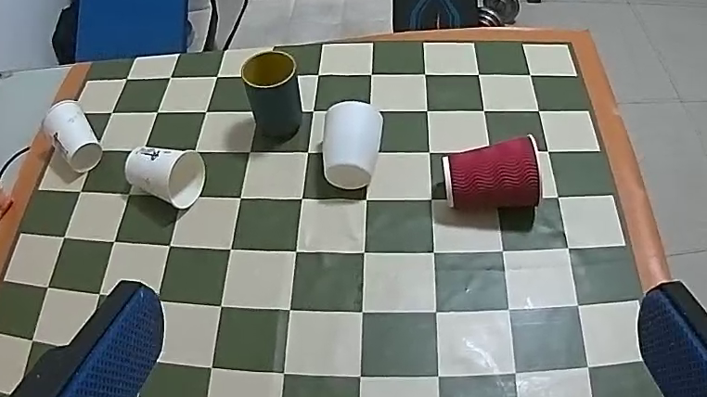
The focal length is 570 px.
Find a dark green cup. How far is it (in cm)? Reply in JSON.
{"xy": [271, 93], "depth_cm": 68.9}
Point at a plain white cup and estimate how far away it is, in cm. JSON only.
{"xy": [352, 146], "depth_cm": 66.9}
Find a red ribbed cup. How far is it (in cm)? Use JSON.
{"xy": [492, 173], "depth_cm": 63.6}
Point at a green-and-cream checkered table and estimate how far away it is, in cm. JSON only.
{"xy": [311, 326], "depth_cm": 57.5}
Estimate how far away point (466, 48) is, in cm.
88.4
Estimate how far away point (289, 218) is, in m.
0.672
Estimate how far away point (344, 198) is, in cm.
69.3
